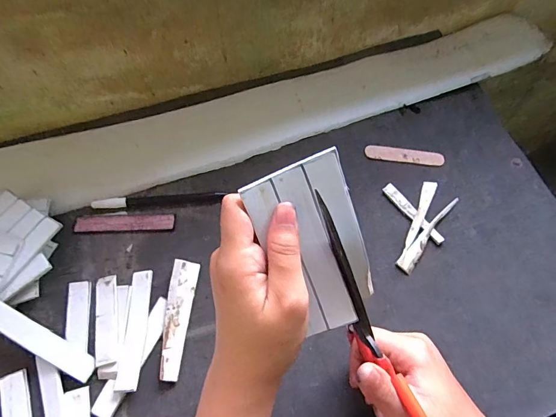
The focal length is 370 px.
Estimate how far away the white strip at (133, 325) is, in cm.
34.2
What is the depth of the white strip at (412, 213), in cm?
39.8
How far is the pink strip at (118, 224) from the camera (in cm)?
39.7
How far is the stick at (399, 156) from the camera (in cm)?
42.7
